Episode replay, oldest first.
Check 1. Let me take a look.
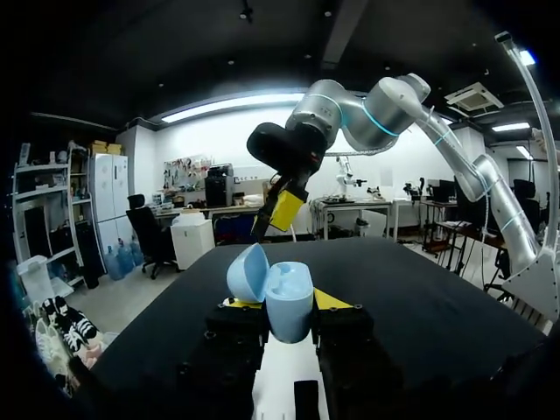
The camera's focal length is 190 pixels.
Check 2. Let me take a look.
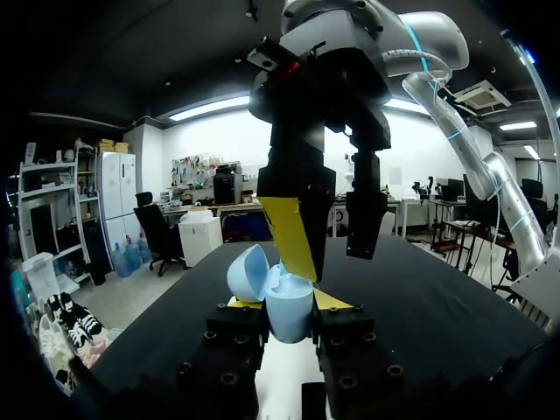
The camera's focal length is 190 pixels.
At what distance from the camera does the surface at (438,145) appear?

roughly 2.76m

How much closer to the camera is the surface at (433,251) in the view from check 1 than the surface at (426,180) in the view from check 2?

0.55m

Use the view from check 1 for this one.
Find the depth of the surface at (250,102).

roughly 2.48m

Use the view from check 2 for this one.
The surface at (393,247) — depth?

roughly 0.54m

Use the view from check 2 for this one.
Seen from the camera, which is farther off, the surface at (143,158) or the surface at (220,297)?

the surface at (143,158)

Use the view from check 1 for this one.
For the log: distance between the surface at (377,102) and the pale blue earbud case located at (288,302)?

roughly 0.35m

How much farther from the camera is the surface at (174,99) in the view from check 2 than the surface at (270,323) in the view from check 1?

2.25m

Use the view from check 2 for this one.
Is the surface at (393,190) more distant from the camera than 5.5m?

no

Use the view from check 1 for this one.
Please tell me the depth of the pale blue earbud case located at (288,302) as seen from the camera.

roughly 0.08m

